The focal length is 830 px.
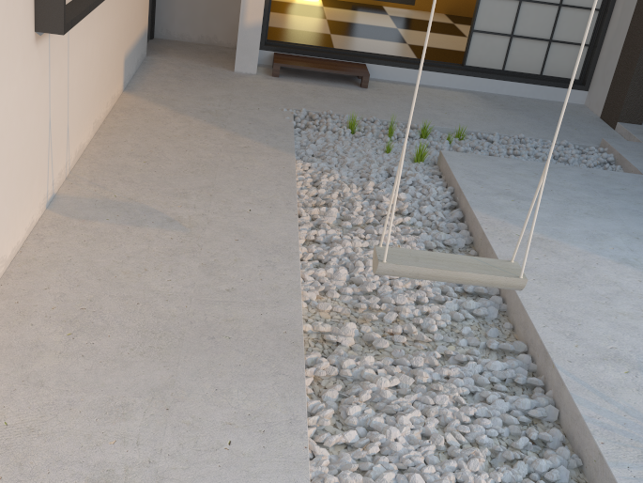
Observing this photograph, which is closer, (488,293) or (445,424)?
(445,424)

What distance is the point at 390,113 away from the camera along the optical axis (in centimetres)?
565

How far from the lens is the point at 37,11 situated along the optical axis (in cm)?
299

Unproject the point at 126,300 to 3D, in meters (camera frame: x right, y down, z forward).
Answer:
(-0.68, 0.20, 2.86)

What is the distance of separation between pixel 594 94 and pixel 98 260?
4.64 m

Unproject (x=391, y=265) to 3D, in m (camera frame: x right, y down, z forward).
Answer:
(0.21, 0.07, 2.53)

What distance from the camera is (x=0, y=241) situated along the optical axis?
111 inches

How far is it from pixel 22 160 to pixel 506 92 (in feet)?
14.7

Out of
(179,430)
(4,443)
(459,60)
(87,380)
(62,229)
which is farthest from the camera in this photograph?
(459,60)

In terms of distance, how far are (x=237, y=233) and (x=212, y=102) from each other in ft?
6.49

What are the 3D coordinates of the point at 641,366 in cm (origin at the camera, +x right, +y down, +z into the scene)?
(108, 43, 286)

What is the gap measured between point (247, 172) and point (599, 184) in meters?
1.94

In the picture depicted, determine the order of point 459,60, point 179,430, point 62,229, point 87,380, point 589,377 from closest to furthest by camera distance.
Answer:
point 179,430 < point 87,380 < point 589,377 < point 62,229 < point 459,60

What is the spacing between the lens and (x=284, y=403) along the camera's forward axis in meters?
2.44

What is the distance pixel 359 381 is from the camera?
2712mm

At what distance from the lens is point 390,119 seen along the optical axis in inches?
216

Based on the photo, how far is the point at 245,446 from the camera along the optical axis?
2.23 meters

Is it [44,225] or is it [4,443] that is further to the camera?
[44,225]

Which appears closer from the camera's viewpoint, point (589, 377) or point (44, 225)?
point (589, 377)

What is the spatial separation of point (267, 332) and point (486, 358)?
0.80m

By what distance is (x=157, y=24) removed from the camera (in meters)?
6.72

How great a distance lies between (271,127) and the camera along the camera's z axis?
196 inches

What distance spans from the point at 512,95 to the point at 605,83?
0.67 m
